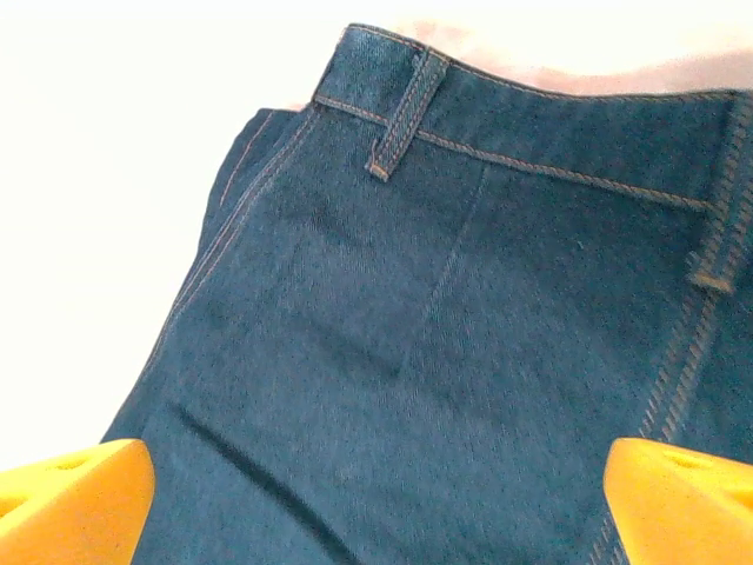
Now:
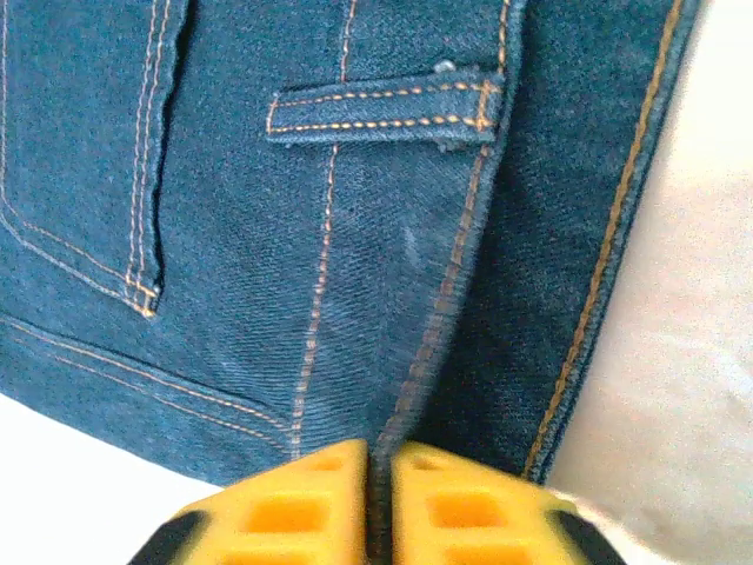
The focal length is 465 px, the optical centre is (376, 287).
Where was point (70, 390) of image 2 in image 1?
out of view
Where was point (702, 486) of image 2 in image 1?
out of view
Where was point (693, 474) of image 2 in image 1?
out of view
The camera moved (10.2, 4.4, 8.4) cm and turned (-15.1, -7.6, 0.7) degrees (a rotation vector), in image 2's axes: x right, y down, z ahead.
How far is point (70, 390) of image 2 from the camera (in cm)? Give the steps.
Match in image 1: out of view, so can't triangulate
Depth ≈ 17.4 cm
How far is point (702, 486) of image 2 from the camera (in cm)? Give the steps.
Match in image 1: out of view, so can't triangulate
Depth ≈ 8.0 cm
